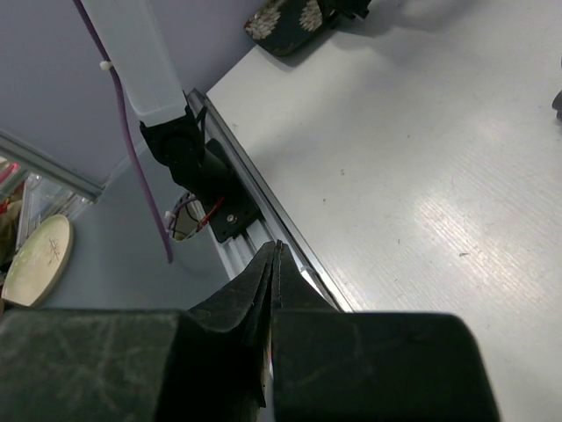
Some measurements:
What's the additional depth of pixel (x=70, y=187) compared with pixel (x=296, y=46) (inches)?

4.8 inches

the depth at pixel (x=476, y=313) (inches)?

10.8 inches

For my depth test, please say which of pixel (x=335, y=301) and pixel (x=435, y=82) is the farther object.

pixel (x=435, y=82)

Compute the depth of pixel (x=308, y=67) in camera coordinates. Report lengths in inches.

21.4 inches

